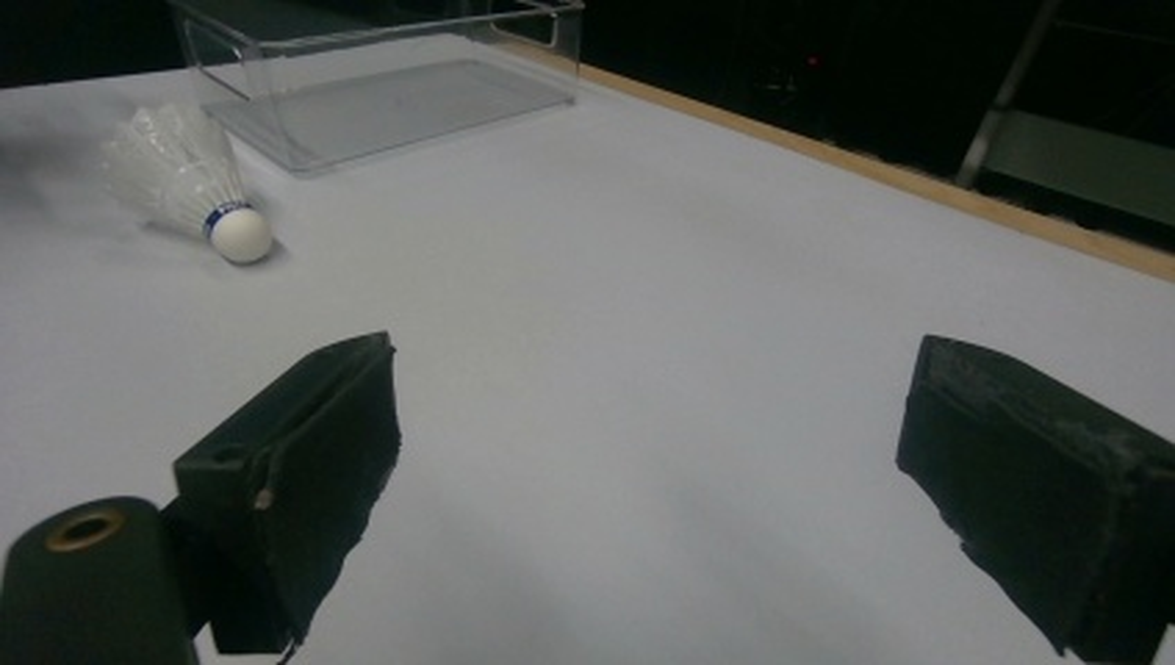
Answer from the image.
To grasp the white feathered shuttlecock, the gripper must open about 5.3 centimetres.
